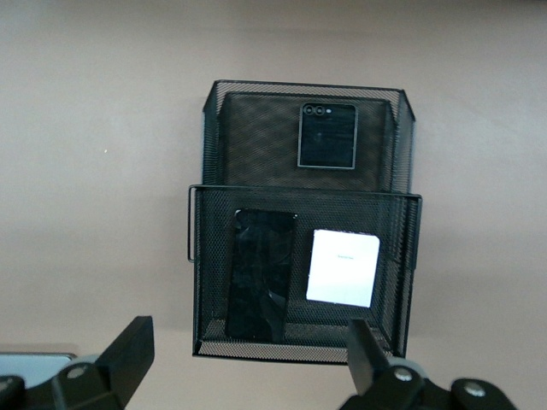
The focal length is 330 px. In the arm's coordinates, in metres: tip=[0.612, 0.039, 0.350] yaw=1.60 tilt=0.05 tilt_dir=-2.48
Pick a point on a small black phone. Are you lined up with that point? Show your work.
Small black phone: pixel (262, 232)
Spot straight below the gripper: (270, 244)
Error right in the image ≈ -0.009 m
Error up in the image ≈ 0.013 m
Image right, in the arm's axes = (cos(yaw), sin(yaw)) = (cos(1.60), sin(1.60)) = (-0.029, 1.000)
Image up, in the arm's axes = (-sin(yaw), cos(yaw)) = (-1.000, -0.029)
Move = error right × image right + error up × image up = -0.009 × (-0.029, 1.000) + 0.013 × (-1.000, -0.029) = (-0.013, -0.009) m
New position = tip + move = (0.612, 0.039) + (-0.013, -0.009) = (0.599, 0.030) m
Distance to move = √((-0.013)² + (-0.009)²) = 0.016 m
Lined up (within 0.02 m)? 0.016 < 0.02, so yes
